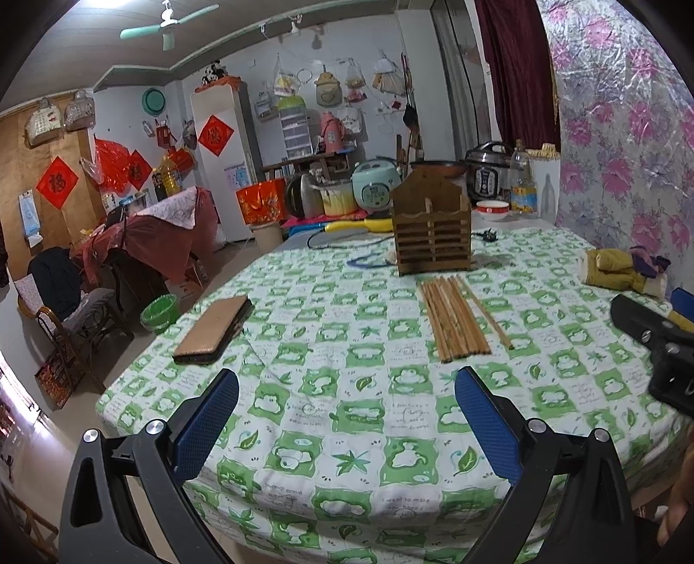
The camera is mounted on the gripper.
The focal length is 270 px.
- How far from the camera would you say the brown phone case seen at (213, 330) is?
- 37 centimeters.
- From the camera, how far is the tabletop seen at (391, 438)?
- 20 centimeters.
- what depth is the spot at (209, 245) at
- 198 centimeters.
- From the camera, how far is the spot at (264, 97)?
- 205 centimeters.
- Need the closer of the spot at (271, 207) and the spot at (243, 465) to the camera.
- The spot at (243, 465).
